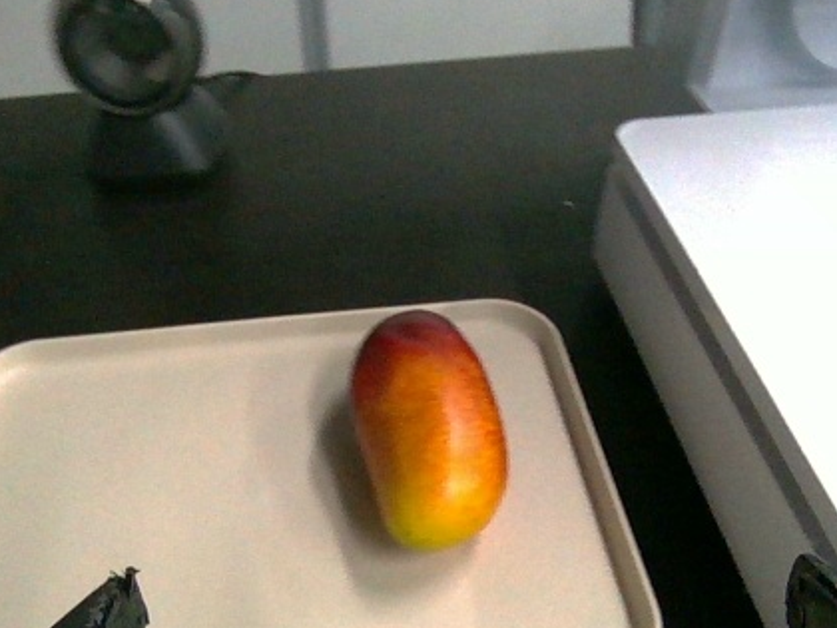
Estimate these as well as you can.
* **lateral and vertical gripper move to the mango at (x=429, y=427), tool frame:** Right by 0.3 in, down by 3.8 in.
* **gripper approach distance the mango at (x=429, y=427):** 7.4 in.
